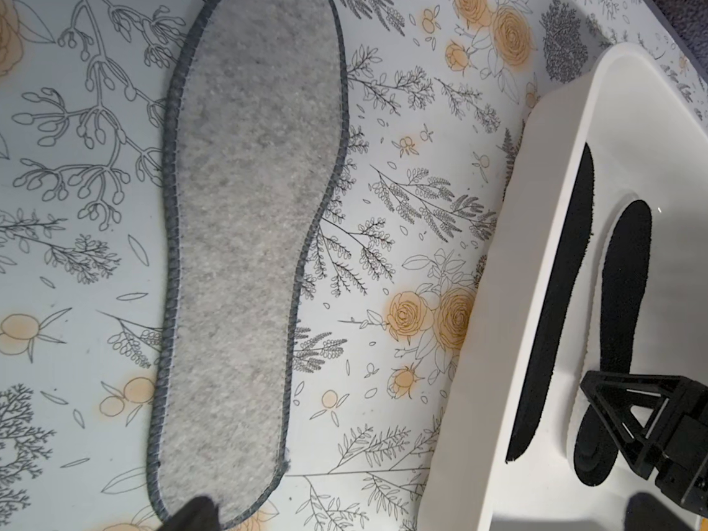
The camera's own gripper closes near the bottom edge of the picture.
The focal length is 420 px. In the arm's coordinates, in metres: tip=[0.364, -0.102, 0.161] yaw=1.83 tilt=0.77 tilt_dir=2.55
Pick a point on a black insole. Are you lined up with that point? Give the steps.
Black insole: at (577, 222)
Going straight down, the gripper lands at: (252, 386)
Error right in the picture ≈ 0.234 m
Error up in the picture ≈ 0.089 m
Picture right, in the arm's axes = (cos(yaw), sin(yaw)) = (cos(1.83), sin(1.83)) = (-0.256, 0.967)
Picture up, in the arm's axes = (-sin(yaw), cos(yaw)) = (-0.967, -0.256)
Move = error right × picture right + error up × picture up = 0.234 × (-0.256, 0.967) + 0.089 × (-0.967, -0.256) = (-0.146, 0.203) m
Target = tip + move = (0.364, -0.102) + (-0.146, 0.203) = (0.218, 0.101) m
Distance to move = √((-0.146)² + 0.203²) = 0.250 m
Lined up (within 0.02 m)? 0.250 ≥ 0.02, so no
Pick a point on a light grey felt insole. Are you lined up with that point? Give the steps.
Light grey felt insole: at (258, 147)
Going straight down, the gripper lands at: (252, 386)
Error right in the picture ≈ 0.003 m
Error up in the picture ≈ 0.111 m
Picture right, in the arm's axes = (cos(yaw), sin(yaw)) = (cos(1.83), sin(1.83)) = (-0.256, 0.967)
Picture up, in the arm's axes = (-sin(yaw), cos(yaw)) = (-0.967, -0.256)
Move = error right × picture right + error up × picture up = 0.003 × (-0.256, 0.967) + 0.111 × (-0.967, -0.256) = (-0.108, -0.026) m
Target = tip + move = (0.364, -0.102) + (-0.108, -0.026) = (0.256, -0.128) m
Distance to move = √((-0.108)² + (-0.026)²) = 0.111 m
Lined up (within 0.02 m)? 0.111 ≥ 0.02, so no
